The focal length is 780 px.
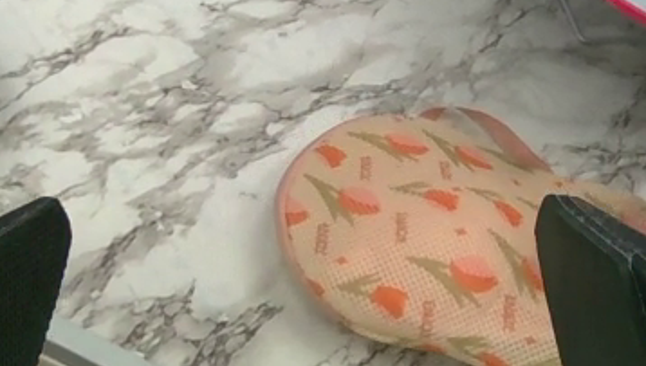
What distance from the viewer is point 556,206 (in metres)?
0.142

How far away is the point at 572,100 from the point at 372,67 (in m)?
0.165

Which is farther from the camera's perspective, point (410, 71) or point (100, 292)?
point (410, 71)

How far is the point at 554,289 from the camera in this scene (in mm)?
142

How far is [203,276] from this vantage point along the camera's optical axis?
504 millimetres

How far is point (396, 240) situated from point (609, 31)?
334 millimetres

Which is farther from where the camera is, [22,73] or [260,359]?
[22,73]

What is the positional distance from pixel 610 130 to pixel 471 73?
0.390 feet

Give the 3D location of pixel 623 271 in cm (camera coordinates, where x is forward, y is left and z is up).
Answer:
(10.8, -4.1, -1.2)

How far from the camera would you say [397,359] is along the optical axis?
1.620 ft

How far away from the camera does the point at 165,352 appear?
18.76 inches

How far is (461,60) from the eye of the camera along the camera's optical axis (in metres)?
0.632

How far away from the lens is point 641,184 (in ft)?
1.940

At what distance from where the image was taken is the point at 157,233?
1.688 feet

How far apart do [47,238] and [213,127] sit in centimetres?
42.7

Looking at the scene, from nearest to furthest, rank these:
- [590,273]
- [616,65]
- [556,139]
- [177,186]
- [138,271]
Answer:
1. [590,273]
2. [138,271]
3. [177,186]
4. [556,139]
5. [616,65]

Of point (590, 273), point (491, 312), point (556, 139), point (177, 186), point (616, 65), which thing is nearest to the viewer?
point (590, 273)

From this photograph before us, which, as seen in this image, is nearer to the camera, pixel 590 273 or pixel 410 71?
pixel 590 273

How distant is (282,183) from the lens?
0.506m

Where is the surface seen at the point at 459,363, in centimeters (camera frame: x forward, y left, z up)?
(49.8, -8.6, -11.2)

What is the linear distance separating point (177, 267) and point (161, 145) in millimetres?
95

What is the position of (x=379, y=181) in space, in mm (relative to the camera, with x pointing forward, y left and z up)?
(505, -37, 2)

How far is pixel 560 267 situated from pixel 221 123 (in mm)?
448
